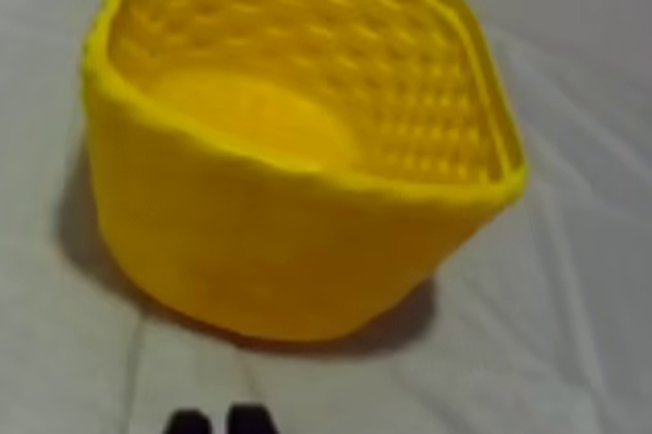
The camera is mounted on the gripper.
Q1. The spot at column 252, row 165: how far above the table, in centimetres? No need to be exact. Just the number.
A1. 10

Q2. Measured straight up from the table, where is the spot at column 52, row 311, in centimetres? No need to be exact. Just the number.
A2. 0

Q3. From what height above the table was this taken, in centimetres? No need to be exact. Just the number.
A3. 27

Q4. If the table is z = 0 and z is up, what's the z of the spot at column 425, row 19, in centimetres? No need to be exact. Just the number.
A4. 8

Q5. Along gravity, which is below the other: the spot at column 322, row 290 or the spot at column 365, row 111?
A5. spot at column 365, row 111

